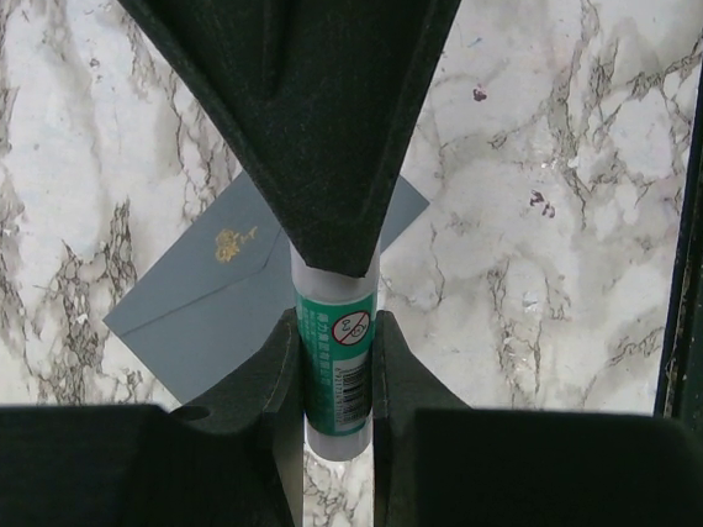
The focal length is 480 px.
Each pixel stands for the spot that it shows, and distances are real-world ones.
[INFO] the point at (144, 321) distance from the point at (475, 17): 31.0 cm
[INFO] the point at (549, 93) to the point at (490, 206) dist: 8.5 cm
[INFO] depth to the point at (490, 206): 32.0 cm
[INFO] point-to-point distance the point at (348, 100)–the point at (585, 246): 28.3 cm
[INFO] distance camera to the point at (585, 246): 31.3 cm
